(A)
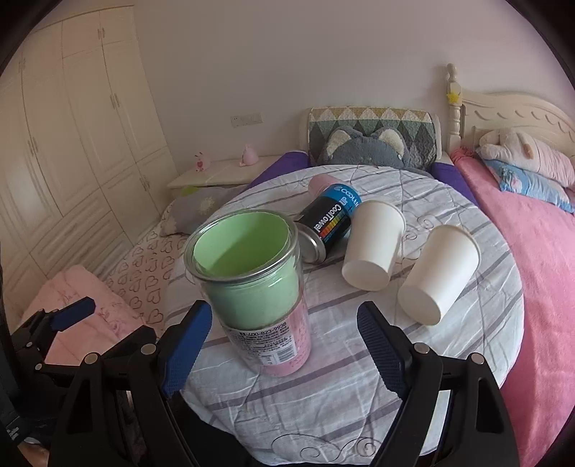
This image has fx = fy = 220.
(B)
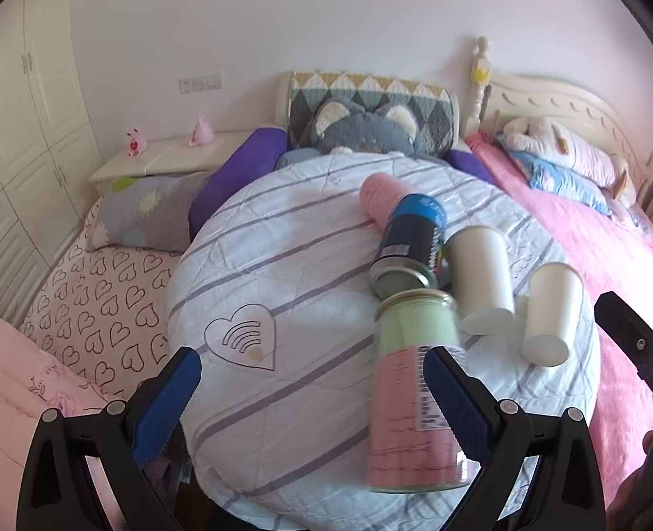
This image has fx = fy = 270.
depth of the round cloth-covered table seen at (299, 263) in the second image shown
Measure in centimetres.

28.4 cm

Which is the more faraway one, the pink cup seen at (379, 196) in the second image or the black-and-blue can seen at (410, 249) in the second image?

The pink cup

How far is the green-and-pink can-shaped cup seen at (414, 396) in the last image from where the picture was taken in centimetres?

13.7 cm

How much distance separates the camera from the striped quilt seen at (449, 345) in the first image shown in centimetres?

15.2 cm

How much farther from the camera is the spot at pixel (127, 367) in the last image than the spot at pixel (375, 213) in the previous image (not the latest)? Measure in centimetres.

34.3 cm

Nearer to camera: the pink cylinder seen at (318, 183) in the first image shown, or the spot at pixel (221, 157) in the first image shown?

The pink cylinder seen at (318, 183) in the first image shown

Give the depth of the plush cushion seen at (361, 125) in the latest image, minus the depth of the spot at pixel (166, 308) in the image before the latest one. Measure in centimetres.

59.2 cm

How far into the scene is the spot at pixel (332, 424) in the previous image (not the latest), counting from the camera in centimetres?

13.3 cm

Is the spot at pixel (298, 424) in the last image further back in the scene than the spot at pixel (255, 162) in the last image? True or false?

False

